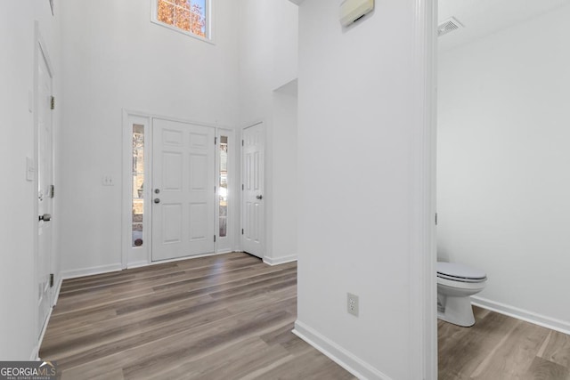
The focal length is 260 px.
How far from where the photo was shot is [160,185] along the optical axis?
147 inches

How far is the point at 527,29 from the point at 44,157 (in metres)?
4.03

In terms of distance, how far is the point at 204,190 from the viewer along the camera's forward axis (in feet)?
13.4

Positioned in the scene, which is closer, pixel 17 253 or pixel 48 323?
pixel 17 253

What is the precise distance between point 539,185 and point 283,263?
2803mm

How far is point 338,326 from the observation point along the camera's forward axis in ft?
5.29

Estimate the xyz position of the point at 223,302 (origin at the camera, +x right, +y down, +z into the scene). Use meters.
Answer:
(-0.57, 1.04, 2.44)

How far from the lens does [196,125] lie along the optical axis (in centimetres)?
403

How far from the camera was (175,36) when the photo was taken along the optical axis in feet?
12.7

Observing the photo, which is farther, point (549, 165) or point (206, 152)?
point (206, 152)

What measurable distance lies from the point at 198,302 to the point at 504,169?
9.85ft

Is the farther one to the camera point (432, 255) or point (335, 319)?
point (335, 319)

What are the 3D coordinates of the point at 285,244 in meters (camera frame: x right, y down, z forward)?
(0.01, 0.78, 3.77)

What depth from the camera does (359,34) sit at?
150cm

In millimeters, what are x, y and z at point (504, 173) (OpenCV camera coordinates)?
(1936, -149, 2316)

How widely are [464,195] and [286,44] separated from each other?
9.09 ft

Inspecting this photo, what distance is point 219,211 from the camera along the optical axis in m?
4.24

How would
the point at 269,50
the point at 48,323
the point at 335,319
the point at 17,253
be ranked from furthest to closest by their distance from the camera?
1. the point at 269,50
2. the point at 48,323
3. the point at 335,319
4. the point at 17,253

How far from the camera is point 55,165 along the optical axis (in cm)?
263

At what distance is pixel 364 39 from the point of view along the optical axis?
147 cm

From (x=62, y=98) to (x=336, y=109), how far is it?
331 cm

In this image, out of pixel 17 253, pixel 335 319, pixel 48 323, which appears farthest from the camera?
pixel 48 323

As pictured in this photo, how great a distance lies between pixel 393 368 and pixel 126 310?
2.16 m
